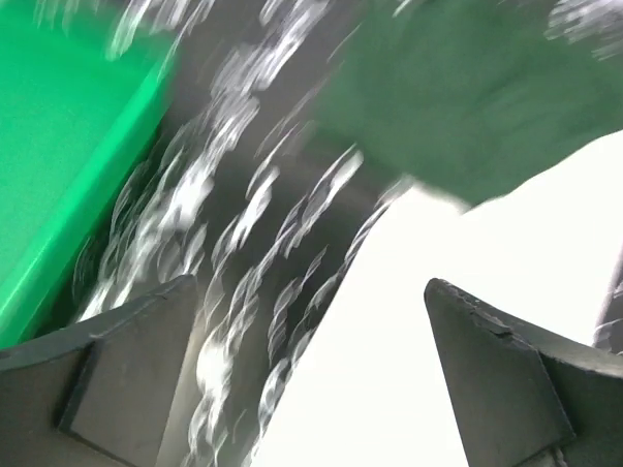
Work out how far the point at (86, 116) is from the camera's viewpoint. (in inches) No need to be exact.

Approximately 13 inches.

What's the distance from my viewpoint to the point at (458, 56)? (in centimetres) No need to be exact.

Approximately 36 centimetres.

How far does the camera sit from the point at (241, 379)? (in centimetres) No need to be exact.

Approximately 30 centimetres.

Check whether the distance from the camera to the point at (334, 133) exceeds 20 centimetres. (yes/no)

Yes.

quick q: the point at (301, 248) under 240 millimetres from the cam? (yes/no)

No.

